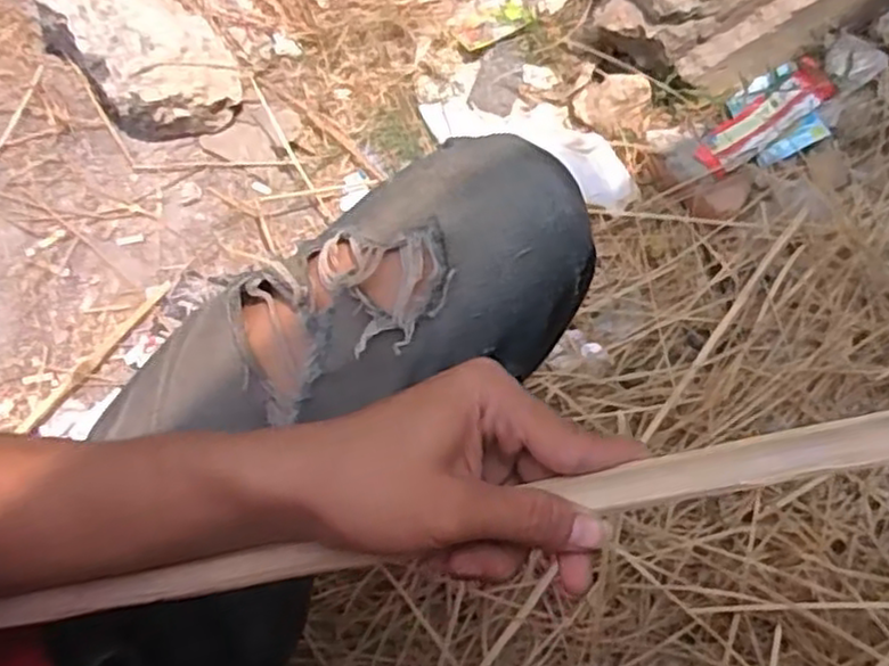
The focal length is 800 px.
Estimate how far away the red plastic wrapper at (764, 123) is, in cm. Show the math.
Edge pixels: (702, 166), (822, 68)
Physical size ≈ 19.0 cm
Size in pixels = √((822 - 702)² + (166 - 68)²) = 155 px
Depth = focal length × physical size / size in pixels = 800 × 19.0 / 155 = 98.1 cm
